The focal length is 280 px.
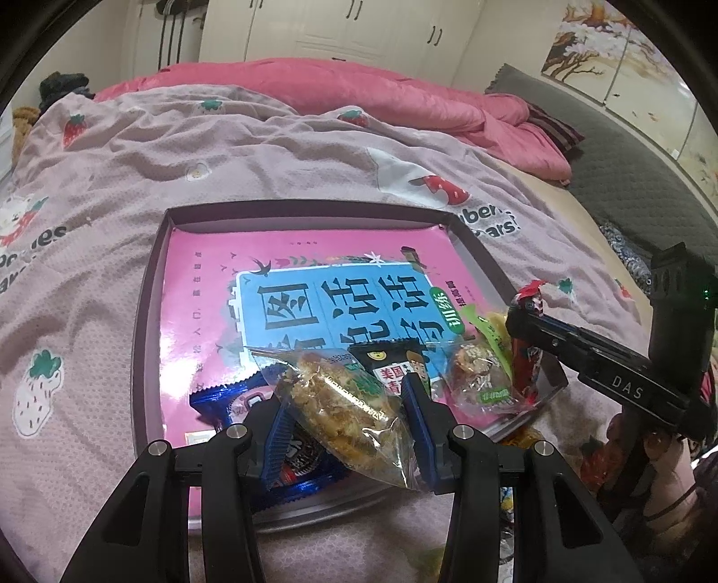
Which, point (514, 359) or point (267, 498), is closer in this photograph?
point (267, 498)

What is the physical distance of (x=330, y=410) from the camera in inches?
3.52

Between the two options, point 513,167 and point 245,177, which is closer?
point 245,177

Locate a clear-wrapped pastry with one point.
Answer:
(483, 381)

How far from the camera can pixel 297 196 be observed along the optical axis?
0.285 metres

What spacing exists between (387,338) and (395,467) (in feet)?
0.383

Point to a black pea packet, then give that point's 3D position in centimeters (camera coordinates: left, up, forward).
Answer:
[388,362], at (-2.2, -3.4, 16.6)

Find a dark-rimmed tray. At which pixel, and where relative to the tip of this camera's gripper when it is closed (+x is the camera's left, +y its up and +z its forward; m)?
(149, 314), offset (0.128, 0.030, 0.010)

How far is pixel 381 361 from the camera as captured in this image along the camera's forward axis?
0.165m

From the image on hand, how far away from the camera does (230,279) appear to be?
195mm

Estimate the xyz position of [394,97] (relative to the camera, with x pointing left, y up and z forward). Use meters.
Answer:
(-0.106, 0.542, 0.560)

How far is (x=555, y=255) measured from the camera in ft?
1.094

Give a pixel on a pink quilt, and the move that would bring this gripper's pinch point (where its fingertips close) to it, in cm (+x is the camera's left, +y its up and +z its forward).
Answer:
(359, 90), offset (-1.6, 55.8, 38.7)

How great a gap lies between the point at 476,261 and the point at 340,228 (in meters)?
0.152

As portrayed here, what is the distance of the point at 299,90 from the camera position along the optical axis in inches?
17.63

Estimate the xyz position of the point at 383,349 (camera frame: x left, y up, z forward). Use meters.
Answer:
(-0.019, -0.027, 0.175)

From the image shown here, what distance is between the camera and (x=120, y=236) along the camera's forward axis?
177mm

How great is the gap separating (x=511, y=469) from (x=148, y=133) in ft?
1.681

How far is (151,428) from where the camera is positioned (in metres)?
0.106

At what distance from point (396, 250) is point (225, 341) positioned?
0.183 m

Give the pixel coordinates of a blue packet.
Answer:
(244, 404)

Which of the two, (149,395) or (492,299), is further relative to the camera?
(492,299)
